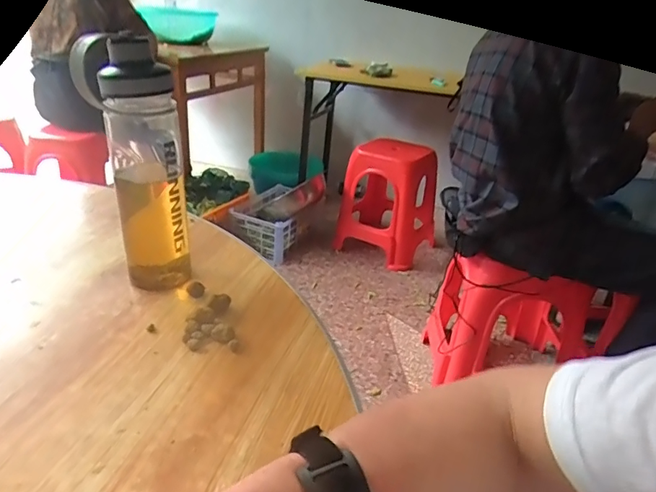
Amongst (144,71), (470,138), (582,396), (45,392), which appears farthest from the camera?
(470,138)

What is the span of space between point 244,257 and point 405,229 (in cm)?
151.5

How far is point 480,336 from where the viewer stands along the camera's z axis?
4.448ft

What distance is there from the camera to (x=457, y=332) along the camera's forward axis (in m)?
1.299

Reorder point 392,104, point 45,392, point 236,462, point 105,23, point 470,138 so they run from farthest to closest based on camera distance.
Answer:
1. point 392,104
2. point 105,23
3. point 470,138
4. point 45,392
5. point 236,462

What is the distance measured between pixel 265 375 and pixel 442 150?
5.683 ft

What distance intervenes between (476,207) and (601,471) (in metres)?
0.931

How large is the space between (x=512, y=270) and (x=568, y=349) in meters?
0.354

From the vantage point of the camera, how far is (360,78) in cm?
196.6

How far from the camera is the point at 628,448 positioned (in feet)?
0.812

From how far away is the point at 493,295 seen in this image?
1235 mm

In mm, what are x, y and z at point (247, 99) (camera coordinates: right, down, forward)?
(-410, -741, 2470)

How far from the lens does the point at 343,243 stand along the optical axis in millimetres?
2041

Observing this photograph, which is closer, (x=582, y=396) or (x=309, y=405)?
(x=582, y=396)

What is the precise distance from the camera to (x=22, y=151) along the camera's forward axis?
196.2cm

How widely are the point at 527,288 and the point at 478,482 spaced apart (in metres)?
0.990

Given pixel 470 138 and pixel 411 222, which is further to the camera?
pixel 411 222

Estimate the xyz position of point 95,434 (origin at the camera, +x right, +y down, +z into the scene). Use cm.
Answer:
(-17.5, 14.2, 36.6)

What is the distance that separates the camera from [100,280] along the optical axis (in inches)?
21.32

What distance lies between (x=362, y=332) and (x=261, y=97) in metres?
1.438

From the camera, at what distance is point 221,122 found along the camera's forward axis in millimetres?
2491

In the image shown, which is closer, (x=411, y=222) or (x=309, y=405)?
(x=309, y=405)

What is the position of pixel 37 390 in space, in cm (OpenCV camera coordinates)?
(-23.8, 11.9, 39.9)
